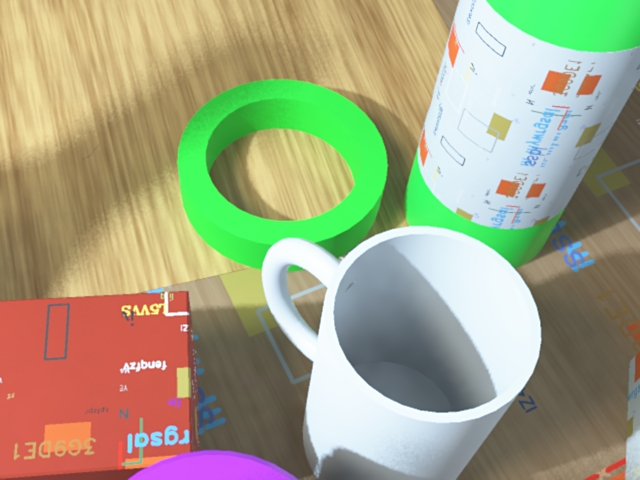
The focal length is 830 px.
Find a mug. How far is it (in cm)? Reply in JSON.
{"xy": [409, 347], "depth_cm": 36.1}
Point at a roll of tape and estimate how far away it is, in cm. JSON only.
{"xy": [280, 113], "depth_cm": 43.9}
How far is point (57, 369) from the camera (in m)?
0.291
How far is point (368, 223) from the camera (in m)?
0.408
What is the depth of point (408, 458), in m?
0.281
